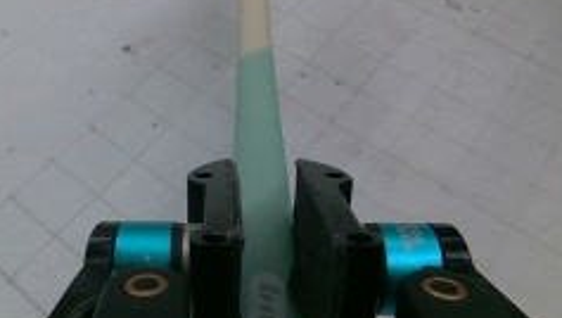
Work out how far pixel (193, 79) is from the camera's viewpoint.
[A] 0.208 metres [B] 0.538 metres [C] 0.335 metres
A
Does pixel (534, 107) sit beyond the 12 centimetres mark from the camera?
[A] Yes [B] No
A
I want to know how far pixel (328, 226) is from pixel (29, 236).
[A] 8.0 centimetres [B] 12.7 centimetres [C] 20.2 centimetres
B
